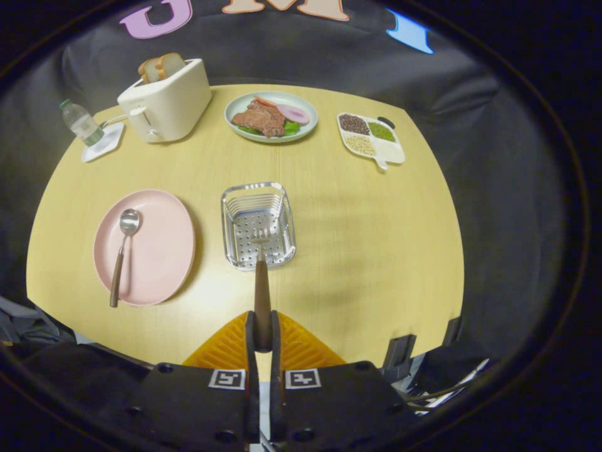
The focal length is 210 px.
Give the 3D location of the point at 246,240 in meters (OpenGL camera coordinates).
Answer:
(-0.078, -0.024, -0.287)

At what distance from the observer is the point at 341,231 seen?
1.122 feet

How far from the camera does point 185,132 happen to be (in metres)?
0.339

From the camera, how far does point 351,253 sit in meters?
0.332

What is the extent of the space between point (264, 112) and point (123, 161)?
0.343m

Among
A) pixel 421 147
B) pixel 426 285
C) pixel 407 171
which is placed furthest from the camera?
pixel 421 147

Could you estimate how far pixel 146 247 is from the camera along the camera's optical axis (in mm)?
267

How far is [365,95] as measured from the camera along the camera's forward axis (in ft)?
1.782

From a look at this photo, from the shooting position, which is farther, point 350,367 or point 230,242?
point 230,242

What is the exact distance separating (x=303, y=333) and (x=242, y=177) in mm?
311

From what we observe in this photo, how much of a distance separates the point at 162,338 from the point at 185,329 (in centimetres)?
5.0

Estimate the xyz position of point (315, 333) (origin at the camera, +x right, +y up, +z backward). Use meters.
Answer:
(0.028, -0.184, -0.271)

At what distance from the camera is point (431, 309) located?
12.64 inches

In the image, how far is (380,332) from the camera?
289mm

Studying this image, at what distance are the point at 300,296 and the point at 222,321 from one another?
0.125 meters

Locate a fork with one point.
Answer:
(261, 295)

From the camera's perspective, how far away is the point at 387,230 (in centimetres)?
36.0

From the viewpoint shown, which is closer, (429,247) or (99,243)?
(99,243)
